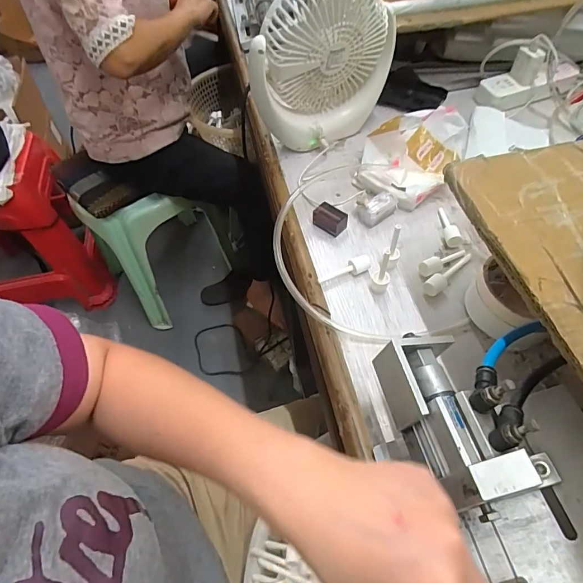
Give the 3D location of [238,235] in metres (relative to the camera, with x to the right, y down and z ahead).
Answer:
(-0.186, -0.198, 1.421)

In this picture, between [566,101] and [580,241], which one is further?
[566,101]

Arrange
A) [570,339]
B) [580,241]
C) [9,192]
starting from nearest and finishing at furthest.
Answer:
[570,339]
[580,241]
[9,192]

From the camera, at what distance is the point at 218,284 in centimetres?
131.2

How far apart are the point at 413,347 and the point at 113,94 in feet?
2.514

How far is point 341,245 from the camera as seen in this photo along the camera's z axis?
50.9cm

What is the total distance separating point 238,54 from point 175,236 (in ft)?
2.934

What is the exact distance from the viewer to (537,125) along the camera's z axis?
62.5 centimetres

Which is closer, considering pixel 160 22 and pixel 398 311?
pixel 398 311

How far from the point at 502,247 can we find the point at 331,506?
0.713 ft

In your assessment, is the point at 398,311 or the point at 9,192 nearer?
the point at 398,311

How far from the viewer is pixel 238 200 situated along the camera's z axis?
37.46 inches

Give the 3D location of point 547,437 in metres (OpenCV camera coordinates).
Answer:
(0.194, 0.111, 0.312)

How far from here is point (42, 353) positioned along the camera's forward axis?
0.249 meters

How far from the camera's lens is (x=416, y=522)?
0.204 metres

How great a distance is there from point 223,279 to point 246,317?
0.160m

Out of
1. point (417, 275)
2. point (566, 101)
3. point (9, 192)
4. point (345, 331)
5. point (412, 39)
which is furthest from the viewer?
point (9, 192)

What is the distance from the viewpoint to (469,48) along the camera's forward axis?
2.370 ft

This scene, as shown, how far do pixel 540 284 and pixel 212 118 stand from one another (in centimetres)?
99.7

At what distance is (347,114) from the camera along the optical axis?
59.3 centimetres

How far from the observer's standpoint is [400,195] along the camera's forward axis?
0.516 meters

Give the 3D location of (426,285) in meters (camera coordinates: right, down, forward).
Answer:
(0.148, -0.007, 0.447)

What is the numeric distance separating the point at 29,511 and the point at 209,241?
1.320 m
